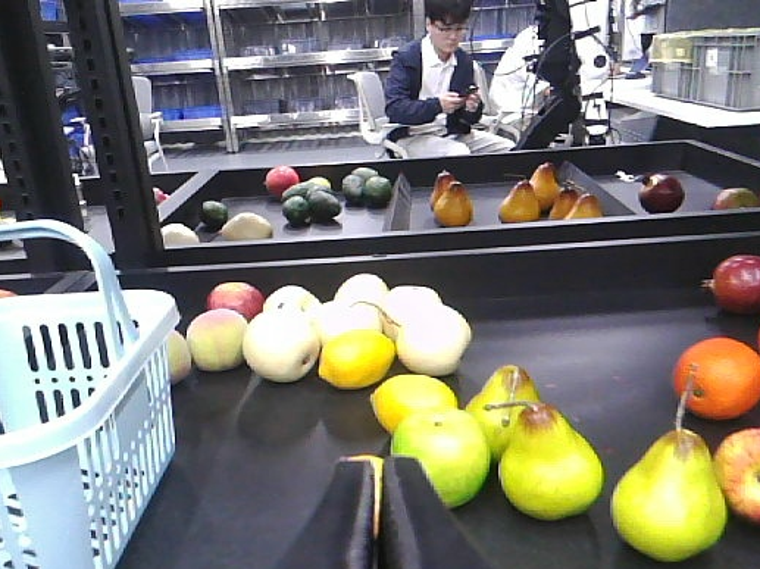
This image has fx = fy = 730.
Query: hey, in this photo is the pear on the left or right side of the basket at pixel (40,434)?
Result: right
Query: Would the fingertips overshoot the pear if the gripper advanced 0.2 meters?
Result: No.
